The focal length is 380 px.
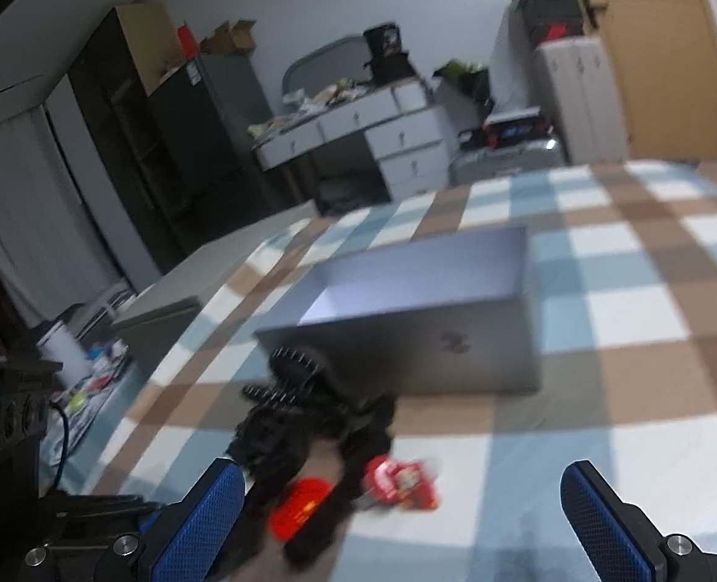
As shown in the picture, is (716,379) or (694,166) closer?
(716,379)

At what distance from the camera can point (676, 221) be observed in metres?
0.273

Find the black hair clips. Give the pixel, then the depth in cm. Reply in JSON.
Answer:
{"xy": [297, 418], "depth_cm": 20.8}

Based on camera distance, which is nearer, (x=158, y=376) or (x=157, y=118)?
(x=158, y=376)

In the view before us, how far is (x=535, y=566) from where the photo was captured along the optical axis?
4.21 inches

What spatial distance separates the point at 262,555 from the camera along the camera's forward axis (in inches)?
6.43

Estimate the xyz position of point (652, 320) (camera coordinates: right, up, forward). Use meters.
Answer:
(0.187, -0.012, 0.189)

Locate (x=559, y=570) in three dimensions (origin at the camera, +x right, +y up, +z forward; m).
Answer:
(0.076, -0.105, 0.100)

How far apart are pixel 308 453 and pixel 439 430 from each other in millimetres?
77

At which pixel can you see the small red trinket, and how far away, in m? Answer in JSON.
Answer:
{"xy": [405, 482], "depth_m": 0.154}

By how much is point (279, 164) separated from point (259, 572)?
2022 millimetres

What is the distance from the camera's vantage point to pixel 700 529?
0.079 meters

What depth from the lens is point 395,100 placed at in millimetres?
1592

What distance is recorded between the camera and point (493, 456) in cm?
16.5

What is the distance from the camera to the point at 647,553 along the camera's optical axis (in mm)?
46

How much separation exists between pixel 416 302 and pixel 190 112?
217.2 centimetres

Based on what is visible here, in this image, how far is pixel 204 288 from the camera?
54.0 cm

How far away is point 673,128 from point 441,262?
2.241 metres

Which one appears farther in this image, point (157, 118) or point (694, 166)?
point (157, 118)
